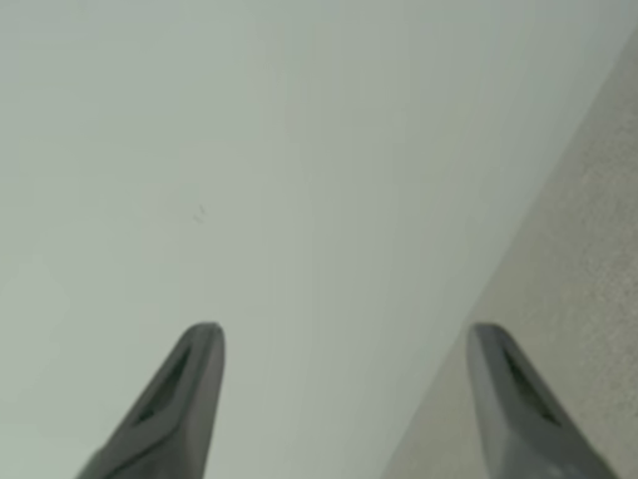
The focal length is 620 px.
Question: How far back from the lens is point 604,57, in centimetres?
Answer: 53.7 cm

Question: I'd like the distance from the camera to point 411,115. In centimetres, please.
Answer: 58.1 cm

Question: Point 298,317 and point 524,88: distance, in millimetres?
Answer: 343 mm

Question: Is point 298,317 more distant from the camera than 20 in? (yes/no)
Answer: yes

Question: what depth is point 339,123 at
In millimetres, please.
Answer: 592 mm

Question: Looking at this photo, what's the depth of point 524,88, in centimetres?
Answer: 55.7 cm

